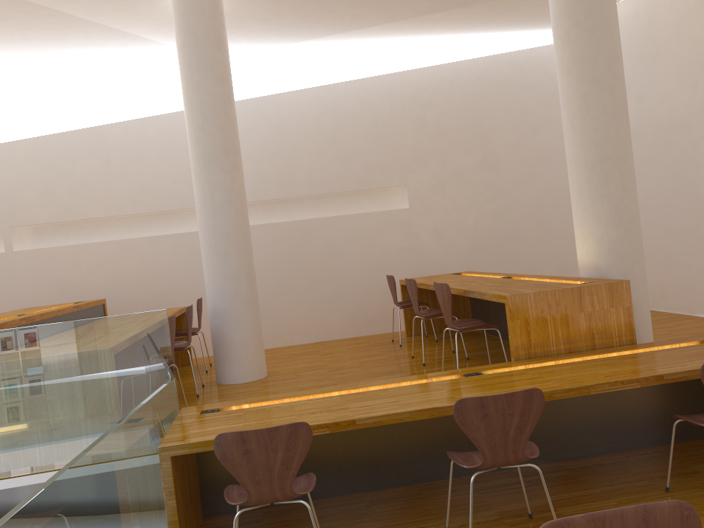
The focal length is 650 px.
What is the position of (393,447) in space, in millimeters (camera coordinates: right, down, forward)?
(233, 1025, 3664)

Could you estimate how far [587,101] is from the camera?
4.35 m

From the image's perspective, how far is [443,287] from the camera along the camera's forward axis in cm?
431

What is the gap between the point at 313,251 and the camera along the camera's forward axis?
7.31 metres

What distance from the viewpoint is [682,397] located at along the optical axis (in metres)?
3.88

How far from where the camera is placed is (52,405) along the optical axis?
343 cm

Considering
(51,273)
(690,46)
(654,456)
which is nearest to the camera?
(654,456)

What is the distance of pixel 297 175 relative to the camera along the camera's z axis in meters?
7.29

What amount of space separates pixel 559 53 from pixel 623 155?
83 centimetres

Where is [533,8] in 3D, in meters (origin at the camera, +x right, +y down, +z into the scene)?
(1.84, -2.59, 6.65)

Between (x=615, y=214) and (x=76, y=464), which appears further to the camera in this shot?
(x=615, y=214)

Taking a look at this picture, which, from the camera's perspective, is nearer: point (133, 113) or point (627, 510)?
point (627, 510)

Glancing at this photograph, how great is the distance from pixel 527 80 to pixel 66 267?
5.58 m

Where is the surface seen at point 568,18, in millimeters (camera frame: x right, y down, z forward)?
(1444, -1641, 4375)

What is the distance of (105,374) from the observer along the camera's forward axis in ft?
11.4

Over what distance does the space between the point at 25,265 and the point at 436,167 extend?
4.61 meters

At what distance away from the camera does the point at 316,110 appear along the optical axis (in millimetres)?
7309

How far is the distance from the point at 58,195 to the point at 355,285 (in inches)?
132

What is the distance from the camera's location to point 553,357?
12.4 ft

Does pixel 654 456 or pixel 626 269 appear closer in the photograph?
pixel 654 456

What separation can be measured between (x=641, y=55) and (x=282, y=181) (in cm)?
389

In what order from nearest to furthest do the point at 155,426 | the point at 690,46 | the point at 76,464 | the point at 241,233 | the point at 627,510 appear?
the point at 627,510
the point at 76,464
the point at 155,426
the point at 241,233
the point at 690,46

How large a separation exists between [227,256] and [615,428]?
3.13m
